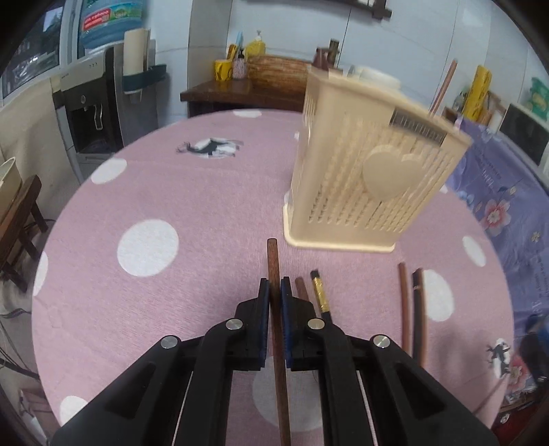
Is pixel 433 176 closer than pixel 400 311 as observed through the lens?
Yes

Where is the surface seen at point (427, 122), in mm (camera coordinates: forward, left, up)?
(100, -103, 73)

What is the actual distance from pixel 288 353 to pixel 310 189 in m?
0.119

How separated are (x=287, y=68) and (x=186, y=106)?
1.415 ft

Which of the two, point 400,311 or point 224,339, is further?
point 400,311

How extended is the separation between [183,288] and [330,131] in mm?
163

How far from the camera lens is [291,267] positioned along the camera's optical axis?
0.630 ft

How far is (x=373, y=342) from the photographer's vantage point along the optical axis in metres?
0.063

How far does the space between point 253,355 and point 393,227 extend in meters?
0.185

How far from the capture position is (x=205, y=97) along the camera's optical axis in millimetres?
613

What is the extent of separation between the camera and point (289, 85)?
59.9cm

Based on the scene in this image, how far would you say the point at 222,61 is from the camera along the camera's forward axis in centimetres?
71.9

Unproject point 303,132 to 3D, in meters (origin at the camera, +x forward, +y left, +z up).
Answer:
(0.156, -0.023, 0.079)

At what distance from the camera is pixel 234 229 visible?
21.3 cm

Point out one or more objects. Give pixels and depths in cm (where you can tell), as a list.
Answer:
- pink dotted tablecloth (192, 192): 24.0 cm
- brown wooden chopstick (275, 261)
- cream slotted utensil holder (371, 165): 13.3 cm

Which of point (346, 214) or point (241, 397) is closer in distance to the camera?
point (241, 397)

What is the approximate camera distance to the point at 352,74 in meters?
0.525

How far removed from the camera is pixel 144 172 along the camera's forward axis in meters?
0.258
